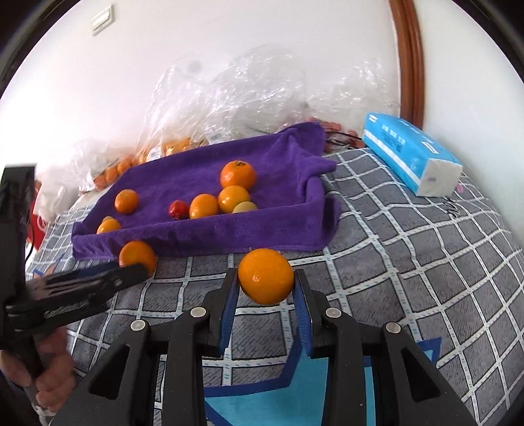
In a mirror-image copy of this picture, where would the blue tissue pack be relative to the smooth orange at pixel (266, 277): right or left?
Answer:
Left.
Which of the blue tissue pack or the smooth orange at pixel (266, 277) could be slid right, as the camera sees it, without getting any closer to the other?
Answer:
The blue tissue pack.
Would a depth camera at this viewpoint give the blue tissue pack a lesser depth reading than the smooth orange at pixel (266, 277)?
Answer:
No.
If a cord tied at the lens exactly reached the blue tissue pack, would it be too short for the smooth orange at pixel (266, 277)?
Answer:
No.
